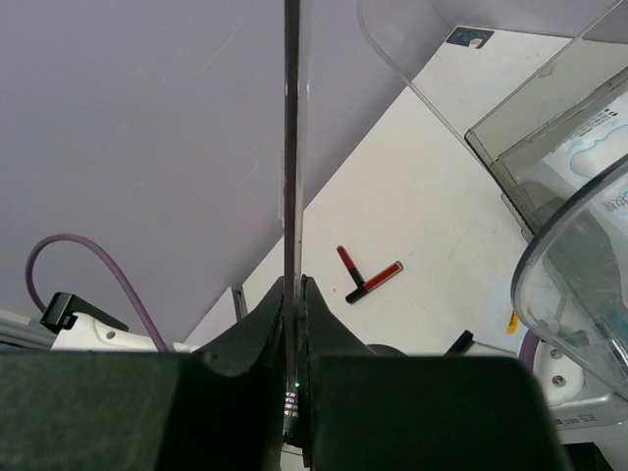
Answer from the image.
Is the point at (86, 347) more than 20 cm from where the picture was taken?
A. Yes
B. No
A
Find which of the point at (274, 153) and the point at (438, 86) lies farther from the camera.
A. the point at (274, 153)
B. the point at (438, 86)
A
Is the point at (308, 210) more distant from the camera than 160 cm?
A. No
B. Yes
A
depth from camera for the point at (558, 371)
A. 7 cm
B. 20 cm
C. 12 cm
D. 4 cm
B
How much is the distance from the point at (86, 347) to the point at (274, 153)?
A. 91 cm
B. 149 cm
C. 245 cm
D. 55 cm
D
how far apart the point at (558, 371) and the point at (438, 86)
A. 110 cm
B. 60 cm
B
